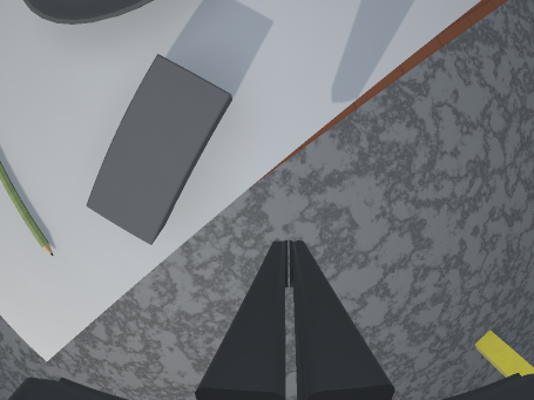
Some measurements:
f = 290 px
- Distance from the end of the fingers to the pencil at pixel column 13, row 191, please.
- The pencil at pixel column 13, row 191 is 22.7 cm away.
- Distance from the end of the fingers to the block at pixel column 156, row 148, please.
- The block at pixel column 156, row 148 is 9.1 cm away.
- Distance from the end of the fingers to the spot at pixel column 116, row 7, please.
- The spot at pixel column 116, row 7 is 18.7 cm away.
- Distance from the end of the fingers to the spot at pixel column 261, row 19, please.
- The spot at pixel column 261, row 19 is 15.2 cm away.
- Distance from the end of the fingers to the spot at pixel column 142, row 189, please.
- The spot at pixel column 142, row 189 is 8.9 cm away.
